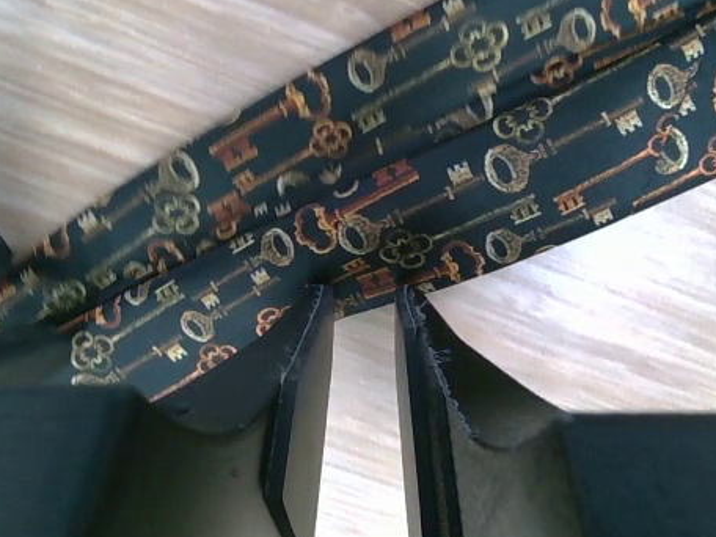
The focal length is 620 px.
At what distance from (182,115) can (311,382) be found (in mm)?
77

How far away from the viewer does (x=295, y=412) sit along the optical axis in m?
0.082

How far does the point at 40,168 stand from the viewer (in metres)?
0.152

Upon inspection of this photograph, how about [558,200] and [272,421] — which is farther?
[558,200]

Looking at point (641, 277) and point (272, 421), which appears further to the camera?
point (641, 277)

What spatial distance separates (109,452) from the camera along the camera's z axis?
0.034 meters

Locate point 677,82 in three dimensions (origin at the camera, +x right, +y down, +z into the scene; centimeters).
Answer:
(6.7, -3.9, 12.5)

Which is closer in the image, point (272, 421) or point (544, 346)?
point (272, 421)

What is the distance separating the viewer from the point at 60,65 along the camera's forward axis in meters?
0.142

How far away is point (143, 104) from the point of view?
0.144 metres

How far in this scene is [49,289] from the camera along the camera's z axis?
0.157m

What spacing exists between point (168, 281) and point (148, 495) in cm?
11.4

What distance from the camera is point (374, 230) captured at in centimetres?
14.0

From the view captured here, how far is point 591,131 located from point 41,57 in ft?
0.415

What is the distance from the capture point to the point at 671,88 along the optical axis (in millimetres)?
125

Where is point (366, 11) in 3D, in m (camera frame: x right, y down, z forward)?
(0.002, -0.056, 0.132)

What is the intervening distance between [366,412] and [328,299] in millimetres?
44
